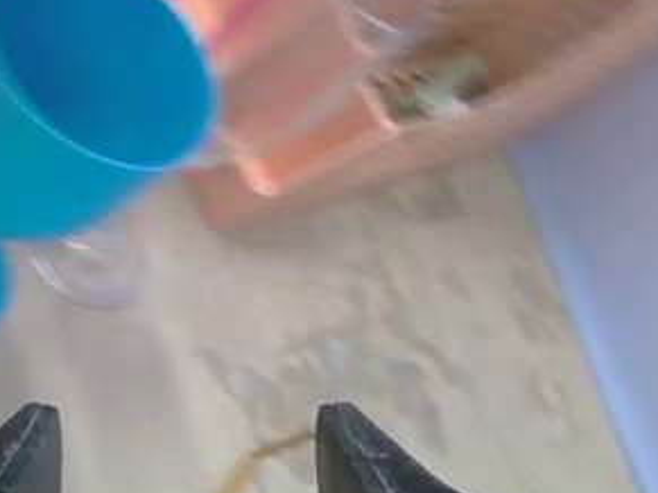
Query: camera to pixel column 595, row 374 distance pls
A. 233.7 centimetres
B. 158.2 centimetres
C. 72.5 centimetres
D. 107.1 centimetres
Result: C. 72.5 centimetres
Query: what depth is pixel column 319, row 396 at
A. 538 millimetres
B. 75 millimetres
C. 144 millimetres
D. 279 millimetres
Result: A. 538 millimetres
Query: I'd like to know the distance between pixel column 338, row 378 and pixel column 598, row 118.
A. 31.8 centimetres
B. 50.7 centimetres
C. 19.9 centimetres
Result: A. 31.8 centimetres
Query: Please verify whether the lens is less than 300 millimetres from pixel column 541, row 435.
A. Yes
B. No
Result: B. No
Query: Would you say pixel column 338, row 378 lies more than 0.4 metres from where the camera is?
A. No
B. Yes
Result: B. Yes
